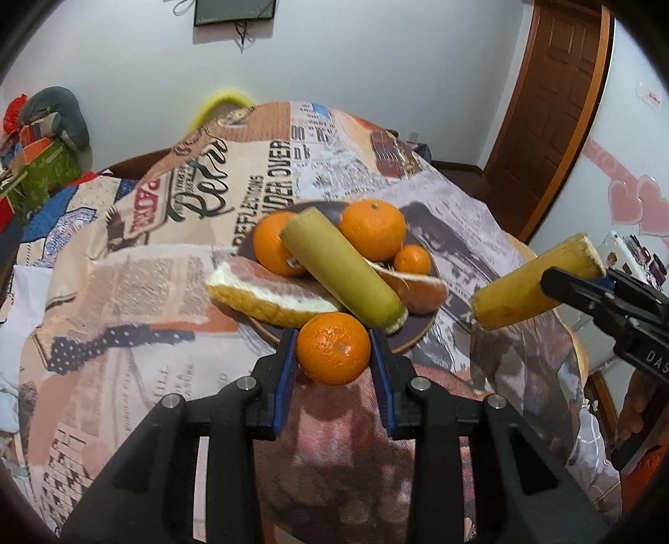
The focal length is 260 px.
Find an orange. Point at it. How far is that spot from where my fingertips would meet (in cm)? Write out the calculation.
Where the fingertips would meet: at (334, 337), depth ≈ 13.1 cm
Orange: at (333, 348), depth ≈ 10.0 cm
Forward = object depth - fingertip depth = 10.0 - 13.1 = -3.1 cm
Right of the fingertips ≈ 0.0 cm
Down from the fingertips ≈ -0.3 cm
Straight-line distance = √(forward² + right² + down²) = √((-3.1)² + 0.0² + (-0.3)²) = 3.1 cm
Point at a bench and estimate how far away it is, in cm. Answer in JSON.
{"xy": [126, 260], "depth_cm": 20.4}
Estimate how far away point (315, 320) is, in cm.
11.1
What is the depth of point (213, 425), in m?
0.056
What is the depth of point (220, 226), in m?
0.265
